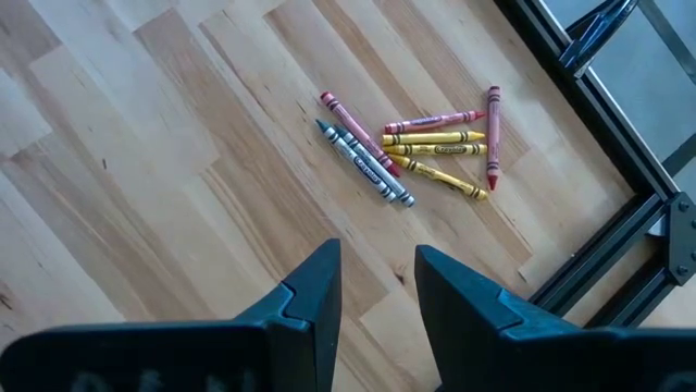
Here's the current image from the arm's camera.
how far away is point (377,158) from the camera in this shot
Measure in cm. 29.0
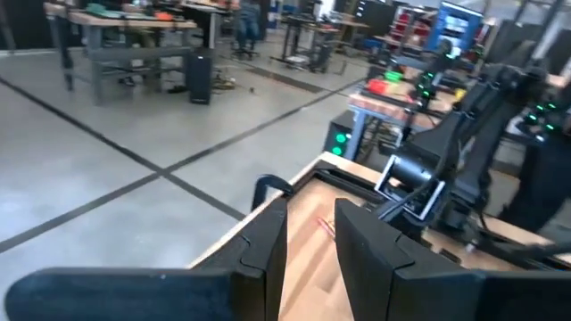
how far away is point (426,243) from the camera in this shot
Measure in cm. 66.2
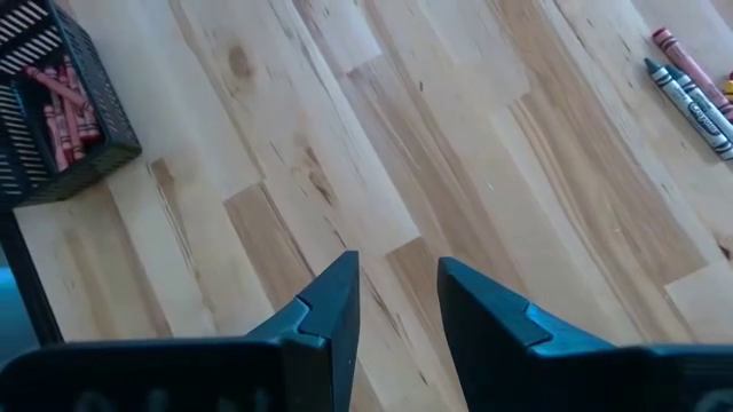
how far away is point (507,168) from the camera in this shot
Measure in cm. 28.0
